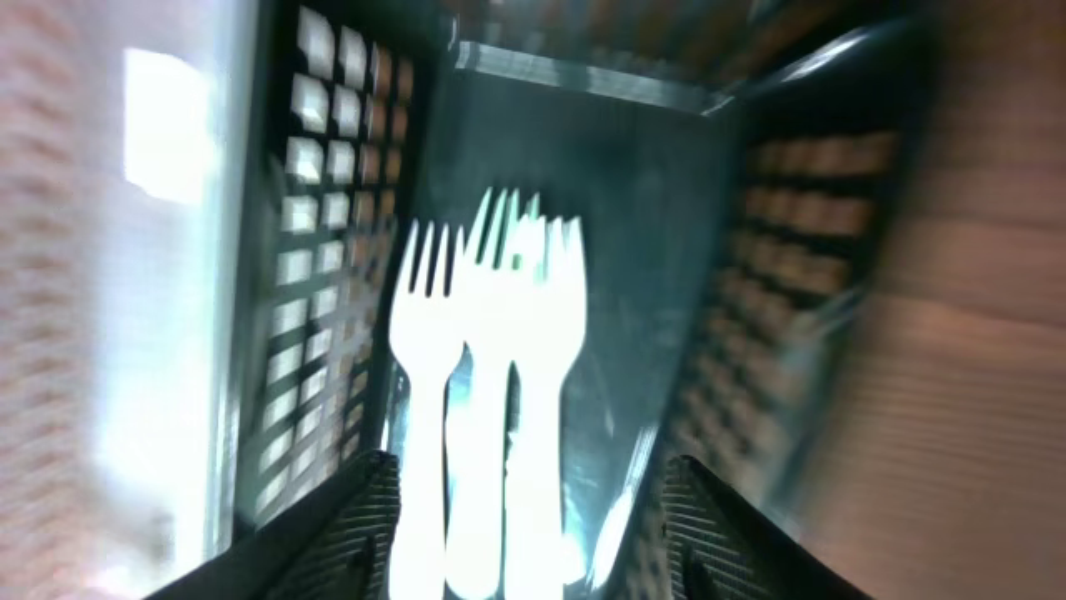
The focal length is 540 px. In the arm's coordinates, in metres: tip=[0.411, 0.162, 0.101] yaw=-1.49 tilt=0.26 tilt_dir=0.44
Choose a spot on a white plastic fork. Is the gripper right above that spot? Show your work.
White plastic fork: pixel (490, 315)
Where the gripper would land: (557, 338)
Offset right in the picture ≈ -0.024 m
Offset up in the picture ≈ 0.008 m
Picture right, in the arm's axes = (cos(yaw), sin(yaw)) = (cos(-1.49), sin(-1.49)) = (0.081, -0.997)
Picture up, in the arm's axes = (-sin(yaw), cos(yaw)) = (0.997, 0.081)
Move = offset right * picture right + offset up * picture up = -0.024 * (0.081, -0.997) + 0.008 * (0.997, 0.081) = (0.006, 0.025) m
Target = tip + move = (0.411, 0.162) + (0.006, 0.025) = (0.417, 0.187) m
Distance to move = sqrt(0.006^2 + 0.025^2) = 0.026 m
Lined up (within 0.02 m)? 0.026 >= 0.02, so no
